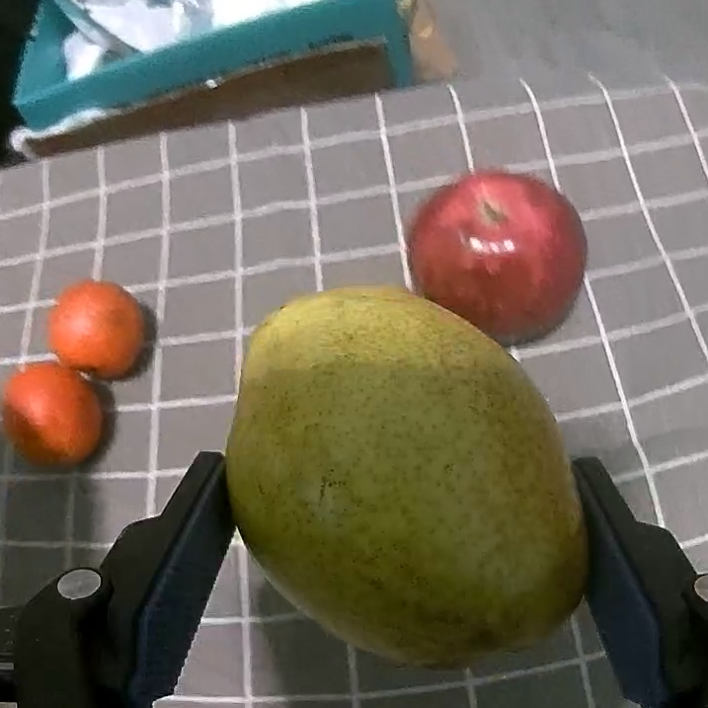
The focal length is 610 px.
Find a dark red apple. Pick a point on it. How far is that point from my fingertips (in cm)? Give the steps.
Where the fingertips would meet: pixel (401, 481), depth ≈ 12.9 cm
Dark red apple: pixel (497, 247), depth ≈ 21.8 cm
Ahead = object depth − fingertip depth = 21.8 − 12.9 = 8.9 cm
Right of the fingertips ≈ 3.5 cm
Down from the fingertips ≈ -6.1 cm
Total distance = √(ahead² + right² + down²) = √(8.9² + 3.5² + (-6.1)²) = 11.3 cm
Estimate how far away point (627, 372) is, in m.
0.243
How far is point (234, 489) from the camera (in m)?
0.096
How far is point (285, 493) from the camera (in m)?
0.085
